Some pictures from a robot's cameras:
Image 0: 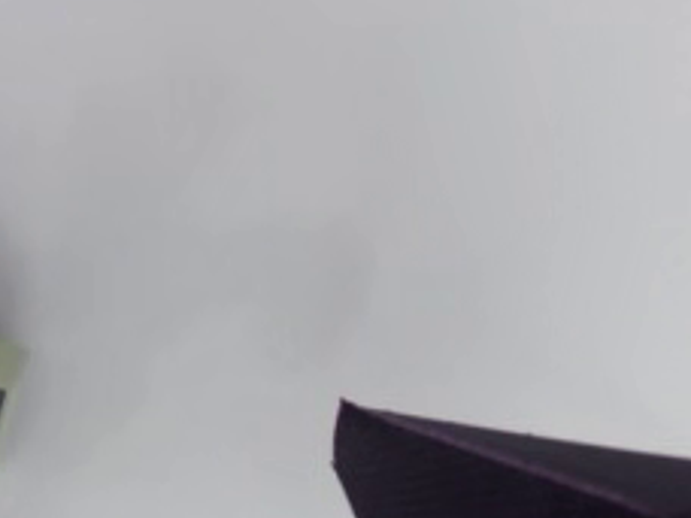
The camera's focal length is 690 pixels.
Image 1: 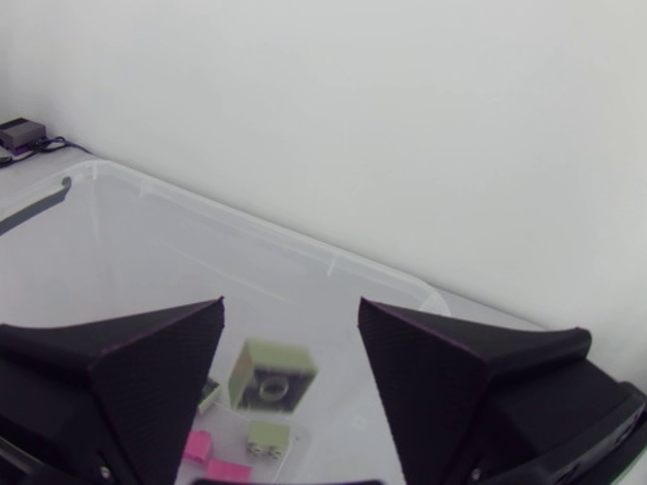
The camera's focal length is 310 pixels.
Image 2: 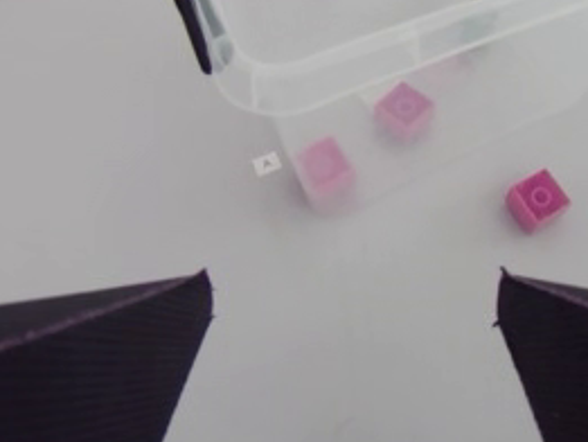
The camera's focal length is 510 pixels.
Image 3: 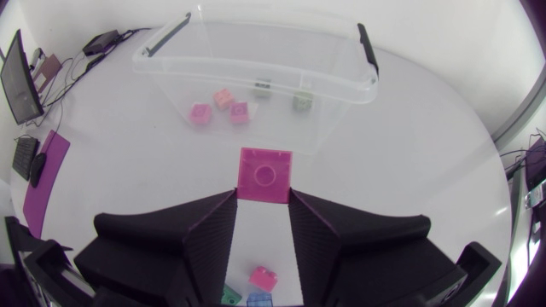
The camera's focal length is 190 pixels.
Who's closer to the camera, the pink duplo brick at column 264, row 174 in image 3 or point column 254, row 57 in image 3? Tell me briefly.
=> the pink duplo brick at column 264, row 174 in image 3
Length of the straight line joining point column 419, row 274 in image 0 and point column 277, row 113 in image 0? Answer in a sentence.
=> I'd say 4.4cm.
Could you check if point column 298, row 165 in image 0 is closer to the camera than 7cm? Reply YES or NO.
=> NO
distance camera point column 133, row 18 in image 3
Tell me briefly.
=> Approximately 57.5cm.
